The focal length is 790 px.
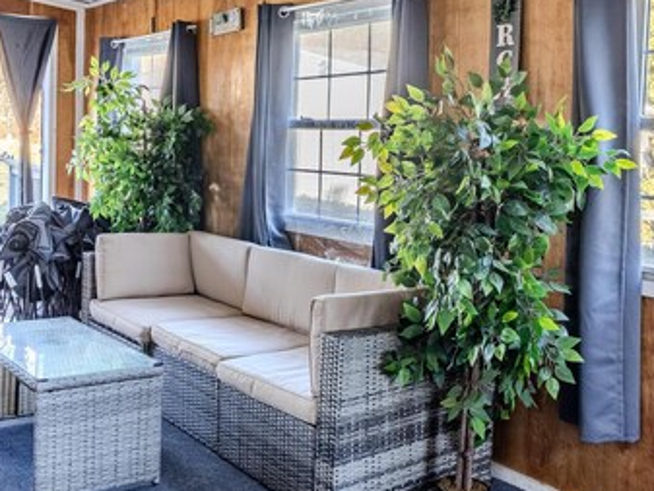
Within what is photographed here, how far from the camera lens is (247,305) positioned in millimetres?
4180

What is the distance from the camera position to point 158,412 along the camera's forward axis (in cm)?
311

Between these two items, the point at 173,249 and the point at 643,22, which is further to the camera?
the point at 173,249

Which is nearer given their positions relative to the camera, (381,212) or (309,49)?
(381,212)

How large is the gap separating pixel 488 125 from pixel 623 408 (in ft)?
3.60

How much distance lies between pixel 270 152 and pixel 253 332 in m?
1.13

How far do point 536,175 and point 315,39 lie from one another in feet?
6.54

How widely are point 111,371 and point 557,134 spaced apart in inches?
70.7

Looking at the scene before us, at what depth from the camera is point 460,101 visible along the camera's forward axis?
2.76 m

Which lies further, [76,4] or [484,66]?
[76,4]

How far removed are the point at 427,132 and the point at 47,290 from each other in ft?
9.62

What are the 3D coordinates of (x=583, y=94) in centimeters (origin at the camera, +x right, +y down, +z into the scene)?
(91, -54, 287)

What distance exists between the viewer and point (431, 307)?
2704mm

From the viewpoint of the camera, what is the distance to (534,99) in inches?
125

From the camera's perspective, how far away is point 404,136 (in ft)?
9.08

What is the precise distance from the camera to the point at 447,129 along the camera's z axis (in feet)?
8.77

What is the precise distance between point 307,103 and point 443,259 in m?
1.94

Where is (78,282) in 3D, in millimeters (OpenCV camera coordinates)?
(-1545, 229, 4834)

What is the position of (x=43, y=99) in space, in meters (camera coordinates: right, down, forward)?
(-2.40, -1.23, 6.47)

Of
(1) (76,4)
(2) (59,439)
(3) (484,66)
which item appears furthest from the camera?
(1) (76,4)

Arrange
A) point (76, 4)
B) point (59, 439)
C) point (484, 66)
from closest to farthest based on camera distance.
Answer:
point (59, 439) → point (484, 66) → point (76, 4)

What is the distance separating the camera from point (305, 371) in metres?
3.17

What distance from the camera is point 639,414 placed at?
2.93 metres
